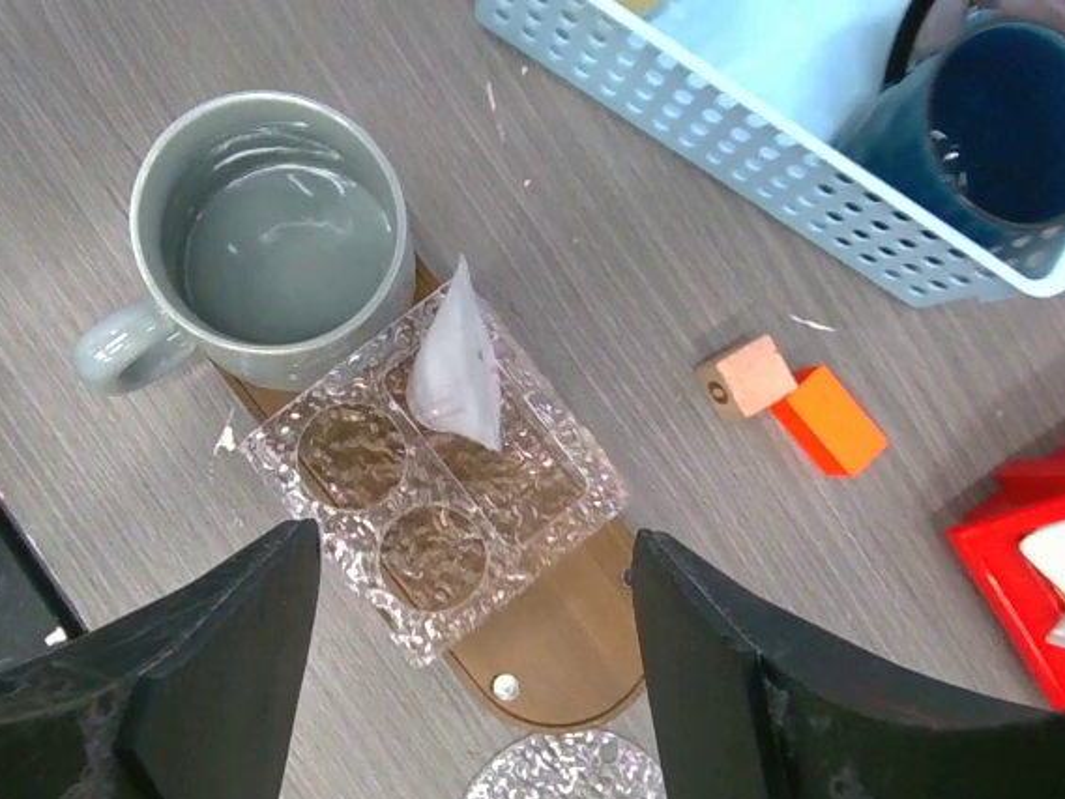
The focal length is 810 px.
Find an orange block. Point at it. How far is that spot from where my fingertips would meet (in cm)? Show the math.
Where the fingertips would meet: at (468, 543), depth ≈ 14.9 cm
Orange block: at (820, 412), depth ≈ 38.1 cm
Forward = object depth - fingertip depth = 38.1 - 14.9 = 23.2 cm
Right of the fingertips ≈ 16.1 cm
Down from the fingertips ≈ -3.5 cm
Total distance = √(forward² + right² + down²) = √(23.2² + 16.1² + (-3.5)²) = 28.5 cm
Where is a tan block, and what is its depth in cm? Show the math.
Location: (747, 378)
Edge pixels: (709, 400), (783, 359)
Size in pixels = √((783 - 709)² + (400 - 359)²) = 85 px
True size ≈ 3.8 cm
Depth = focal length · true size / size in pixels = 810 · 3.8 / 85 = 36.2 cm
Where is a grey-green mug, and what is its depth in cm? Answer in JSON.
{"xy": [268, 219], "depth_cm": 34.2}
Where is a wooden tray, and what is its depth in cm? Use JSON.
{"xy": [554, 640], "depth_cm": 36.6}
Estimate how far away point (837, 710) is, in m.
0.07
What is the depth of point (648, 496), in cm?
39.8
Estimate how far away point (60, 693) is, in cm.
7.3
